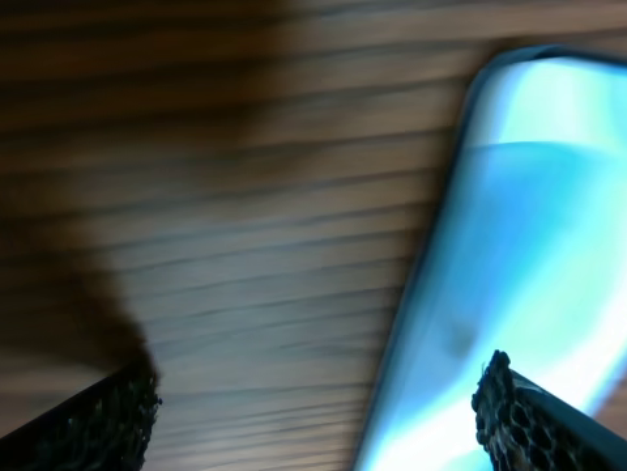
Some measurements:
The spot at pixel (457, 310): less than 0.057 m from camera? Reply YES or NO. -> NO.
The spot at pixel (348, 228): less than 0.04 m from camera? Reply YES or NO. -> NO.
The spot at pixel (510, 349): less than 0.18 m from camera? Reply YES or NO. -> YES.
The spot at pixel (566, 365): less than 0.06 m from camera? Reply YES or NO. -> NO.
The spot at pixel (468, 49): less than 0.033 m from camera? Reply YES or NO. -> NO.
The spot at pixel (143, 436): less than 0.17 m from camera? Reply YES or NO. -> YES.
